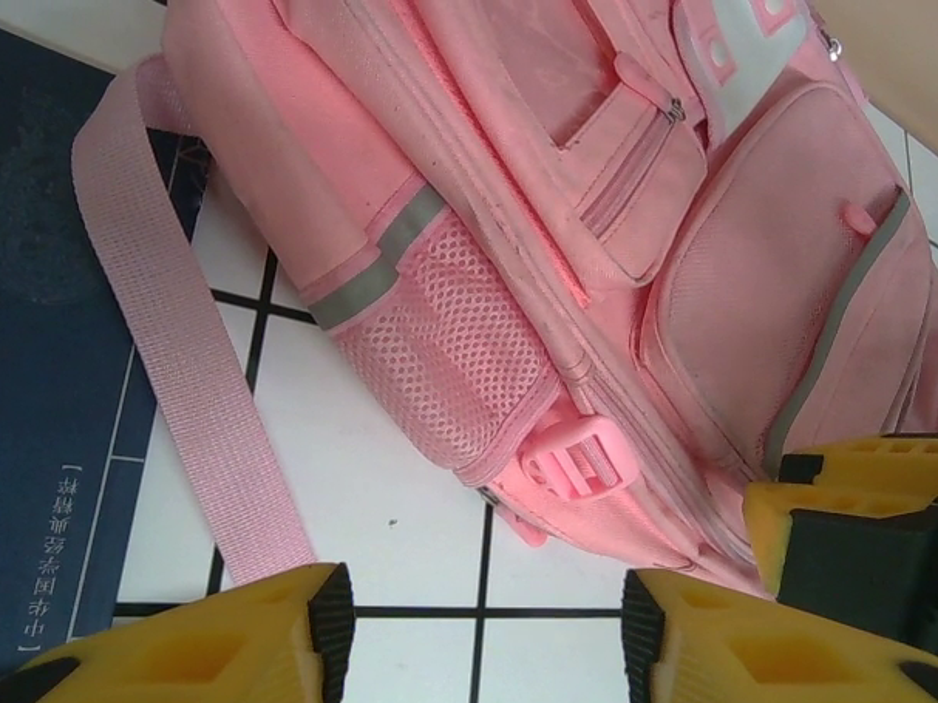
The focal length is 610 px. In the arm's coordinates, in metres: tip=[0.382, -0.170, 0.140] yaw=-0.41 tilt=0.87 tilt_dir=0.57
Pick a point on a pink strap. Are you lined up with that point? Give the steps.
Pink strap: pixel (180, 356)
Spot straight below the gripper: (265, 553)
Error right in the image ≈ -0.033 m
Error up in the image ≈ 0.061 m
Image right, in the arm's axes = (cos(yaw), sin(yaw)) = (cos(-0.41), sin(-0.41)) = (0.917, -0.399)
Image up, in the arm's axes = (-sin(yaw), cos(yaw)) = (0.399, 0.917)
Move = error right · image right + error up · image up = -0.033 · (0.917, -0.399) + 0.061 · (0.399, 0.917) = (-0.006, 0.069) m
Target = tip + move = (0.382, -0.170) + (-0.006, 0.069) = (0.376, -0.101) m
Distance to move = √((-0.006)² + 0.069²) = 0.069 m
Lined up (within 0.02 m)? 0.069 ≥ 0.02, so no
